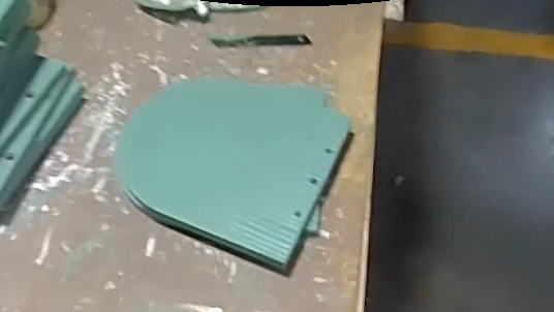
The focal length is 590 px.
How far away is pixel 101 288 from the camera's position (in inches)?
17.45

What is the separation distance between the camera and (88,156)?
51.6 cm

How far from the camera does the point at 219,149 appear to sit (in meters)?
0.499

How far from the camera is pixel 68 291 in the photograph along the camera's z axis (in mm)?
442

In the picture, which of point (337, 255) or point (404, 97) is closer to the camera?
point (337, 255)

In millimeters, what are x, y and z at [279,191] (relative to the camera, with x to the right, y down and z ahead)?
(2, 29, 474)

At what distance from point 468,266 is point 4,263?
1.642 metres

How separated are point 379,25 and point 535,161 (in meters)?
1.405

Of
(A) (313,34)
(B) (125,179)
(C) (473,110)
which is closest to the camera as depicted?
(B) (125,179)

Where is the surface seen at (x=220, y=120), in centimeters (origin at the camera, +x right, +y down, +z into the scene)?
(-4.9, -3.1, 51.1)

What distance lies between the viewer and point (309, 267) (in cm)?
45.3

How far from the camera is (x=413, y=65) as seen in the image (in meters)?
2.014

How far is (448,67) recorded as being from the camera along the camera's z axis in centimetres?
198.2

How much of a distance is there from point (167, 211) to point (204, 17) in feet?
0.746

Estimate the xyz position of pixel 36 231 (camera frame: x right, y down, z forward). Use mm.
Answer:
(-193, 61, 472)

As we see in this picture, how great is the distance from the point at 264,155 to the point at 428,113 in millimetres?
1617

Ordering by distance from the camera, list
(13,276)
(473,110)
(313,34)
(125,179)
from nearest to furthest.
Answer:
(13,276)
(125,179)
(313,34)
(473,110)

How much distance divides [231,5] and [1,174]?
0.286 m

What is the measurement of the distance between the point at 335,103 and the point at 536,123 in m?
1.498

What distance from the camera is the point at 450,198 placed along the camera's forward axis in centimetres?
195.0

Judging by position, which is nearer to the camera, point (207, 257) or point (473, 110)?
point (207, 257)

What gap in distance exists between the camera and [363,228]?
474mm

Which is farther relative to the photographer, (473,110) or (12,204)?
(473,110)
